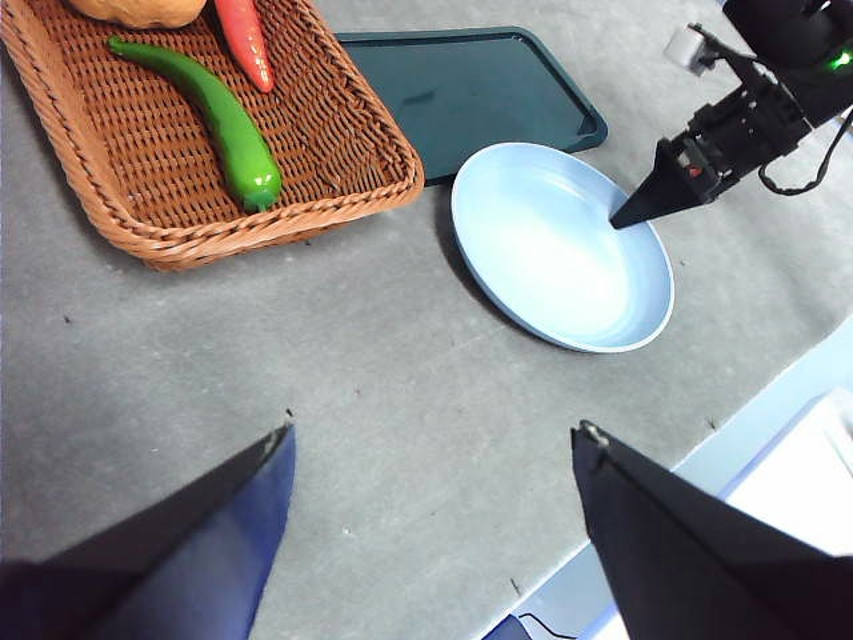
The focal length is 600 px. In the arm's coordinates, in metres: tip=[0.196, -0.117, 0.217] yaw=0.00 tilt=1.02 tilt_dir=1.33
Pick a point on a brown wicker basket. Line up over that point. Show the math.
Brown wicker basket: at (131, 146)
Going straight down, the gripper lands at: (283, 631)
Gap right in the picture ≈ -0.132 m
Gap up in the picture ≈ 0.258 m
Picture right, in the arm's axes = (cos(yaw), sin(yaw)) = (cos(0.00), sin(0.00)) = (1.000, 0.000)
Picture up, in the arm's axes = (-sin(yaw), cos(yaw)) = (0.000, 1.000)
Move = gap right · picture right + gap up · picture up = -0.132 · (1.000, 0.000) + 0.258 · (0.000, 1.000) = (-0.132, 0.258) m
New position = tip + move = (0.196, -0.117) + (-0.132, 0.258) = (0.064, 0.141) m
Distance to move = √((-0.132)² + 0.258²) = 0.290 m
Lined up before the move (within 0.02 m)? 0.290 ≥ 0.02, so no
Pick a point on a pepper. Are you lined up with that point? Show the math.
Pepper: at (253, 179)
Going straight down, the gripper lands at: (283, 631)
Gap right in the picture ≈ -0.057 m
Gap up in the picture ≈ 0.231 m
Picture right, in the arm's axes = (cos(yaw), sin(yaw)) = (cos(0.00), sin(0.00)) = (1.000, 0.000)
Picture up, in the arm's axes = (-sin(yaw), cos(yaw)) = (0.000, 1.000)
Move = gap right · picture right + gap up · picture up = -0.057 · (1.000, 0.000) + 0.231 · (0.000, 1.000) = (-0.057, 0.231) m
New position = tip + move = (0.196, -0.117) + (-0.057, 0.231) = (0.139, 0.114) m
Distance to move = √((-0.057)² + 0.231²) = 0.238 m
Lined up (within 0.02 m)? 0.238 ≥ 0.02, so no
